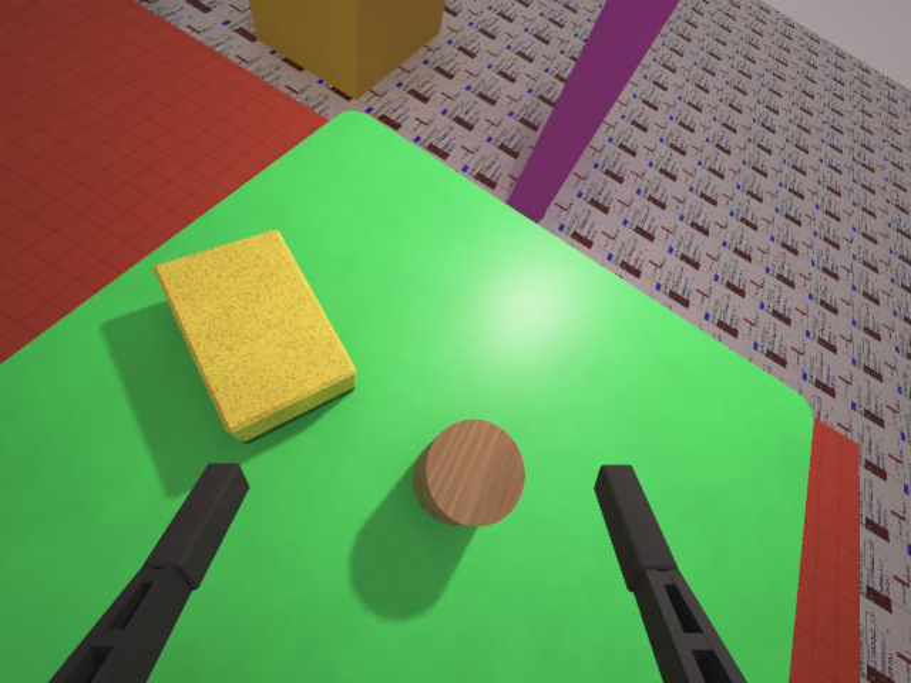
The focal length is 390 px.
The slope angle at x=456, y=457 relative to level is 0°.
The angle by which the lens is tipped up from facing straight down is 28°.
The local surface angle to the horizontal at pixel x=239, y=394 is 0°.
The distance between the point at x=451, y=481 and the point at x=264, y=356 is 10.4 cm.
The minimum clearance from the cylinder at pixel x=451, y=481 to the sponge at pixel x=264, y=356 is 5.0 cm.
